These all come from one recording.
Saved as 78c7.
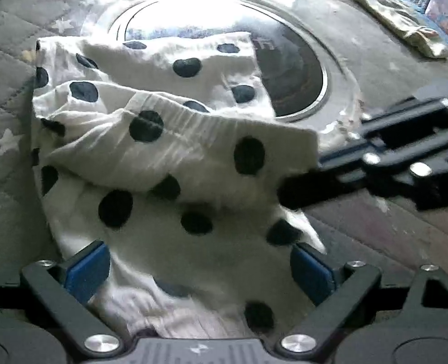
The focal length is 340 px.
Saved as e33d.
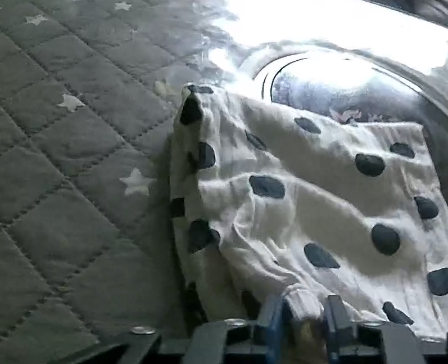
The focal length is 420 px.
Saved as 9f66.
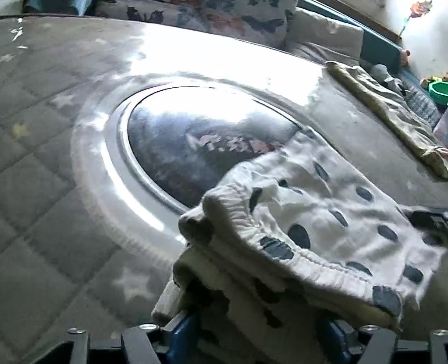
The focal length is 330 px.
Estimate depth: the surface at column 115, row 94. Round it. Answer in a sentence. From the lens, the surface at column 115, row 94 is about 32 cm away.
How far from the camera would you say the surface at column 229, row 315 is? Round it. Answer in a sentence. The surface at column 229, row 315 is at a depth of 14 cm.
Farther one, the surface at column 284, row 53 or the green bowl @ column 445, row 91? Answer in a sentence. Of the surface at column 284, row 53 and the green bowl @ column 445, row 91, the one sitting further away is the green bowl @ column 445, row 91.
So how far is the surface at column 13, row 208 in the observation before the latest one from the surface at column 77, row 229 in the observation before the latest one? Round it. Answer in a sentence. The surface at column 13, row 208 in the observation before the latest one and the surface at column 77, row 229 in the observation before the latest one are 5 cm apart.
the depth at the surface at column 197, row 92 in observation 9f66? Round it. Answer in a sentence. Along the camera's viewing axis, the surface at column 197, row 92 in observation 9f66 is 38 cm out.
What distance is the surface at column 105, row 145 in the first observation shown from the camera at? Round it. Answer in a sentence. The surface at column 105, row 145 in the first observation shown appears at a camera distance of 17 cm.
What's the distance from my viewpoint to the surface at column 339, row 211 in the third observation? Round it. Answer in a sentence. The surface at column 339, row 211 in the third observation has a depth from the camera of 24 cm.
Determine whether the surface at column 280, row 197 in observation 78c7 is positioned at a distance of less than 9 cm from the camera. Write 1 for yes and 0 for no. 0
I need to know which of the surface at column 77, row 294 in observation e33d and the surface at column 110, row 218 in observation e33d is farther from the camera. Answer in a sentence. When the surface at column 77, row 294 in observation e33d and the surface at column 110, row 218 in observation e33d are compared by camera distance, the farther is the surface at column 110, row 218 in observation e33d.
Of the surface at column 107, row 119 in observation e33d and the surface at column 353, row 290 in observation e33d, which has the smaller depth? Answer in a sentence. Weighing the surface at column 107, row 119 in observation e33d against the surface at column 353, row 290 in observation e33d for camera distance, the nearer is the surface at column 353, row 290 in observation e33d.
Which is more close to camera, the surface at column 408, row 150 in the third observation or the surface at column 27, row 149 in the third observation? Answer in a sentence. Between the surface at column 408, row 150 in the third observation and the surface at column 27, row 149 in the third observation, the lens is nearest to the surface at column 27, row 149 in the third observation.
